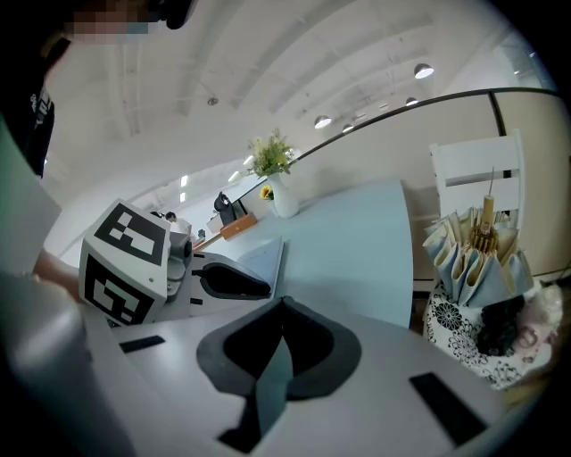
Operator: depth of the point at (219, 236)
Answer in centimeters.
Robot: Looks like 170cm.
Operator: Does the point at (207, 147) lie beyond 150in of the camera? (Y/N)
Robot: N.
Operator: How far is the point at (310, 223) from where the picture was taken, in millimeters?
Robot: 402mm, roughly.
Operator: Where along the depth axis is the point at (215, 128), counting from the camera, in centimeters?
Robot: Around 252cm.
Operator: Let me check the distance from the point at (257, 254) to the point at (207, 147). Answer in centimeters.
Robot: Around 332cm, point to point.
